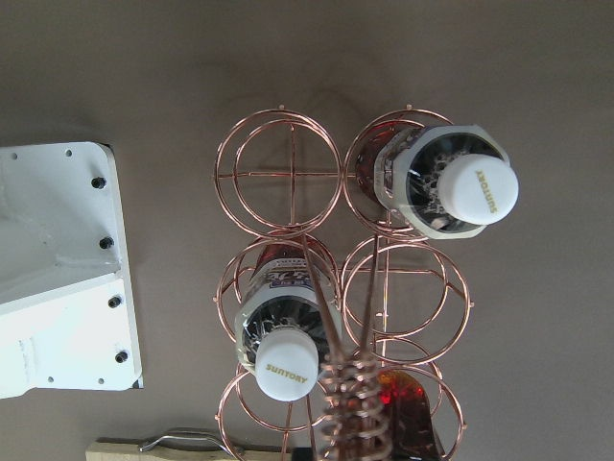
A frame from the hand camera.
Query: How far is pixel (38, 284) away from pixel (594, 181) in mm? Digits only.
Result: 490
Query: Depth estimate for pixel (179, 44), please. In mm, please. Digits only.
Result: 408
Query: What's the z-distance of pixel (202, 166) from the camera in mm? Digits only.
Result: 426
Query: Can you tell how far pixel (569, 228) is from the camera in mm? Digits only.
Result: 391
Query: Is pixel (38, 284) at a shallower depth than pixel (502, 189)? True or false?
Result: False
